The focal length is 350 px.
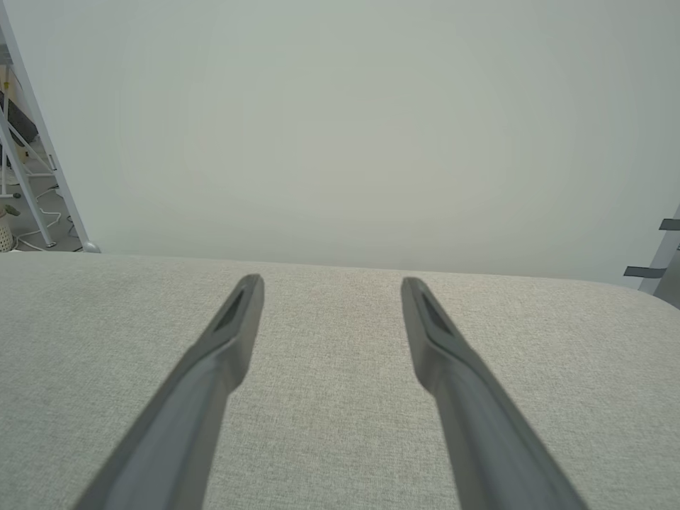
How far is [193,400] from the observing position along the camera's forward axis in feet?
0.222

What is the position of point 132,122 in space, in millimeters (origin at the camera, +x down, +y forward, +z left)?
(-257, 638, 400)

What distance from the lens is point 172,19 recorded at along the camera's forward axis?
53.9 centimetres

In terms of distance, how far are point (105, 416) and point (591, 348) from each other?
17.27 inches

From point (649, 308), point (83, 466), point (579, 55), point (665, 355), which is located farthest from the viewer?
point (579, 55)

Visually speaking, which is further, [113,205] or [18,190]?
[18,190]

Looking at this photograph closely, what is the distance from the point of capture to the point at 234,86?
0.578 m

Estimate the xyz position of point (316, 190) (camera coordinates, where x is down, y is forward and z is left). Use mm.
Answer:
(-121, 648, 46)

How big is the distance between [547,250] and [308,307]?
19.00 inches

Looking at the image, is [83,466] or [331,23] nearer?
[83,466]

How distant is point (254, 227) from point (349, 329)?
1.388 feet

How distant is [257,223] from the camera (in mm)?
705

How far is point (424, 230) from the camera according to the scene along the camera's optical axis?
2.149ft

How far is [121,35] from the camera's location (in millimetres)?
562

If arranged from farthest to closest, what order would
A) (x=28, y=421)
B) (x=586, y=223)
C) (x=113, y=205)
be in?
(x=113, y=205) > (x=586, y=223) > (x=28, y=421)

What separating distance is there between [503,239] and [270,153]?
45.0 cm

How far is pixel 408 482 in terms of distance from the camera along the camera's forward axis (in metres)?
0.227

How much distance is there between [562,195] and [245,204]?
56.6cm

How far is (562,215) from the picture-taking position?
0.606 m

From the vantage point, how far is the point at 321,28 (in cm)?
51.7

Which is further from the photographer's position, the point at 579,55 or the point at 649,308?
the point at 579,55

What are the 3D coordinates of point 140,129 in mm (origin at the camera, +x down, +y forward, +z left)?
(-244, 643, 387)

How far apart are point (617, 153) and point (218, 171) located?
0.672 m
